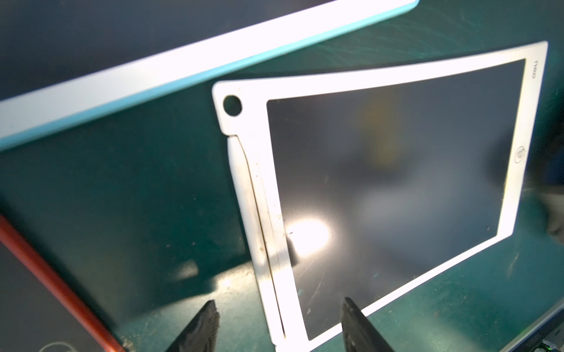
Operator: Which lies at a shorter distance from the camera: pixel (x=393, y=184) or pixel (x=52, y=181)?
Robot: pixel (x=52, y=181)
Operator: Which lies at a shorter distance from the camera: pixel (x=60, y=45) or pixel (x=101, y=328)?
Robot: pixel (x=60, y=45)
Operator: Which lies at a shorter distance from the camera: pixel (x=362, y=59) or pixel (x=158, y=114)?
Robot: pixel (x=158, y=114)
